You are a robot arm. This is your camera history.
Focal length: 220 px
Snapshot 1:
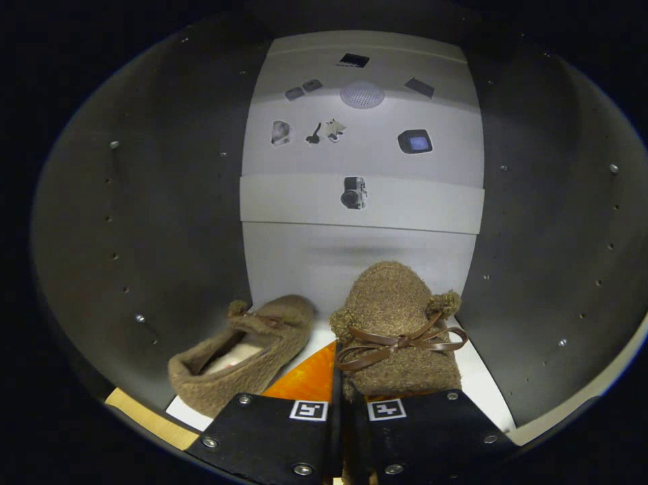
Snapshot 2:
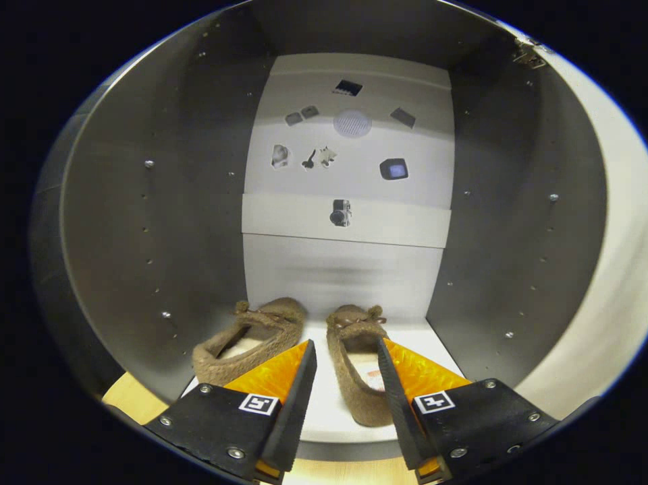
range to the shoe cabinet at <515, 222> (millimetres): 162
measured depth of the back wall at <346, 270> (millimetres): 347
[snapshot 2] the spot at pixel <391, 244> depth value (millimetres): 333
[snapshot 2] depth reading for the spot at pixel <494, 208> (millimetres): 197
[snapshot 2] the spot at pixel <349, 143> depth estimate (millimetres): 314
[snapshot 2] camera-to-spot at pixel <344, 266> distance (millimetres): 346
